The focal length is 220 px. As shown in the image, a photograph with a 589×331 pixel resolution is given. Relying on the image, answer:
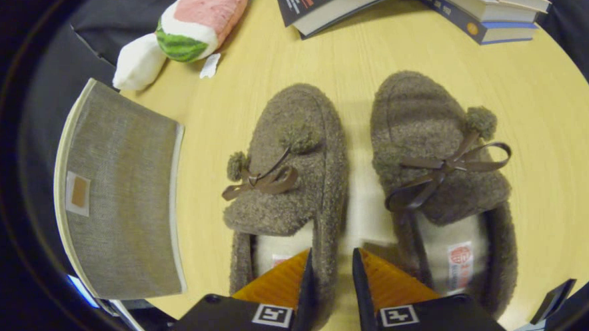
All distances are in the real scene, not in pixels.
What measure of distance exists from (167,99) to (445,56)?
0.46 metres

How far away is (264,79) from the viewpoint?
0.849 ft

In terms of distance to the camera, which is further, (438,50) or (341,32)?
(341,32)

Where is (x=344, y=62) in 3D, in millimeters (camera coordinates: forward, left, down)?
(224, -54, -142)

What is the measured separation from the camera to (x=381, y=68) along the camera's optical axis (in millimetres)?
204

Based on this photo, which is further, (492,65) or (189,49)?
(189,49)

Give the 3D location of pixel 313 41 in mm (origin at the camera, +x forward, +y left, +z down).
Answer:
(254, -16, -199)

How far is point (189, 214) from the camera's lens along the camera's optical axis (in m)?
0.24

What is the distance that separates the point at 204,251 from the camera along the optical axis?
8.69 inches

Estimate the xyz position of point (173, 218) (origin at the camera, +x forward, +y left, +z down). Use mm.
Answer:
(249, 169, 80)

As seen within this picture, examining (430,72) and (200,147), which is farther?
(200,147)

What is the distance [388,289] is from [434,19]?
0.38 m

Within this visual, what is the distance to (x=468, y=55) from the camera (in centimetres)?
16.6

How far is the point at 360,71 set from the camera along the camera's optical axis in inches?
8.37

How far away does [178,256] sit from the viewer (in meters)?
0.23

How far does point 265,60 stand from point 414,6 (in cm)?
27.0

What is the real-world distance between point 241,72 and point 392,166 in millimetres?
265

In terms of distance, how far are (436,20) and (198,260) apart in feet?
1.66

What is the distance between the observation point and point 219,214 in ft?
0.73

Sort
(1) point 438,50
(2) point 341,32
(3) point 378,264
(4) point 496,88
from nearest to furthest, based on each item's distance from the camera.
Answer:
(3) point 378,264 < (4) point 496,88 < (1) point 438,50 < (2) point 341,32

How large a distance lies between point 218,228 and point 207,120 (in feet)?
0.53

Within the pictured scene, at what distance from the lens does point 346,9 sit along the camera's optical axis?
205mm

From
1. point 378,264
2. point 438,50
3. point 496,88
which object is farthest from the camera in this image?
point 438,50
